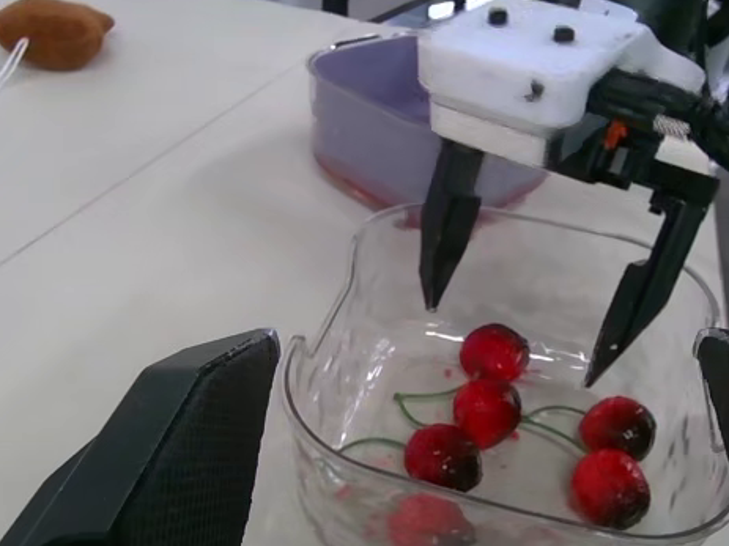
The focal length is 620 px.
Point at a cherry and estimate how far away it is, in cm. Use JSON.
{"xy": [611, 496], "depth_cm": 22.6}
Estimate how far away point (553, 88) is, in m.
0.141
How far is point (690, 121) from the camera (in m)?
0.155
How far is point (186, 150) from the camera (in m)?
0.433
